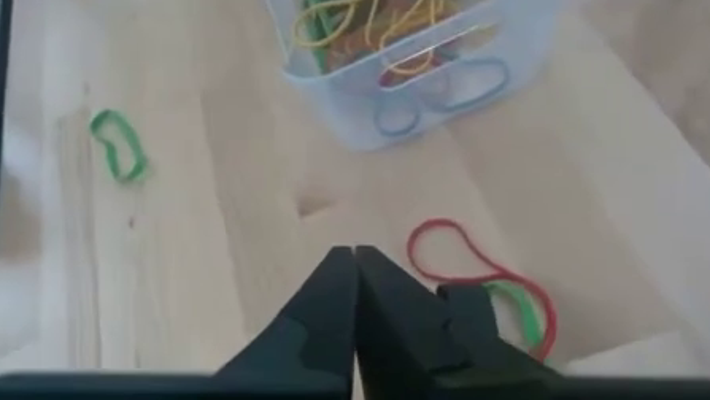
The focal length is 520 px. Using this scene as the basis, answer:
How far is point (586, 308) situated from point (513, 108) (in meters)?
0.110

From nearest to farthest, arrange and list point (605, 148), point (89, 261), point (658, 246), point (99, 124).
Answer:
point (658, 246), point (605, 148), point (89, 261), point (99, 124)

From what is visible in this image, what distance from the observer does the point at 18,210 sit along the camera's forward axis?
0.362 meters

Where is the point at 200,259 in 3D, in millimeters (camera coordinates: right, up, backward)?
(-91, -35, -299)

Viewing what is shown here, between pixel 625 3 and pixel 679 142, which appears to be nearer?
pixel 679 142

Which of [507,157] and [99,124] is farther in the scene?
[99,124]

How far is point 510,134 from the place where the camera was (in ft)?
0.920

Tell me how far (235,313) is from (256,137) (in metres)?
0.113

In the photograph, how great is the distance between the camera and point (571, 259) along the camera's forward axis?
24.6cm

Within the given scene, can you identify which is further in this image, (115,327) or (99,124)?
(99,124)

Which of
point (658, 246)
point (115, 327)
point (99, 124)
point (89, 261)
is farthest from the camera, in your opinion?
point (99, 124)

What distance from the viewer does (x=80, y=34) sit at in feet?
1.425

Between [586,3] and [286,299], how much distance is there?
0.234m

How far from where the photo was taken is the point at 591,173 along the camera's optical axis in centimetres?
26.0

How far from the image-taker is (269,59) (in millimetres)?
354

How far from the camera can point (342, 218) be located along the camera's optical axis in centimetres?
28.6

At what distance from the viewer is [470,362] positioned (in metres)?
0.065

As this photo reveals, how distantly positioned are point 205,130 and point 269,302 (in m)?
0.133

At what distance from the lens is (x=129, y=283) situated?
305mm

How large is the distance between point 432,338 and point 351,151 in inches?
9.35

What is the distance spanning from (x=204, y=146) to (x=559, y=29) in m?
0.225

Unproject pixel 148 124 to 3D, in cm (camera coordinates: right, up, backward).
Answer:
(-15.0, 5.5, -36.1)

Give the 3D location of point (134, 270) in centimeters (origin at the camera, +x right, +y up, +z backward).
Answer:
(-13.7, -4.4, -30.9)
